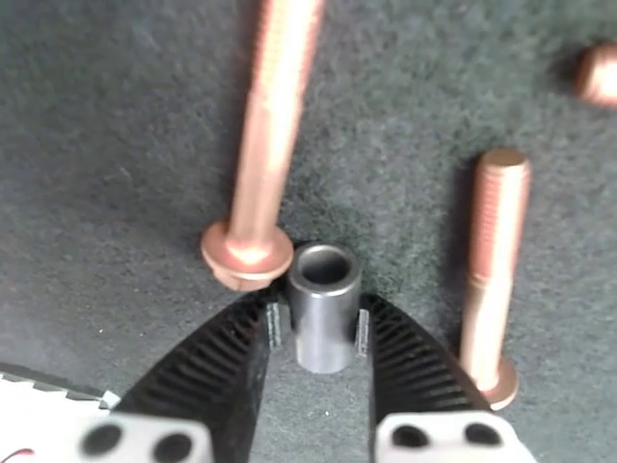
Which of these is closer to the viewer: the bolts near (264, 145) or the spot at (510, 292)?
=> bolts near (264, 145)
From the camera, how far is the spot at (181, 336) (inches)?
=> 6.1
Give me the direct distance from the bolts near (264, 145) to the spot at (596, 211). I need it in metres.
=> 0.074
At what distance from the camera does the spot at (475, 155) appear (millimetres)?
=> 94
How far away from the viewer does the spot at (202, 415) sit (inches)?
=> 3.3
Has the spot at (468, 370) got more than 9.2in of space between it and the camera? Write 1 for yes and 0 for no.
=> 0
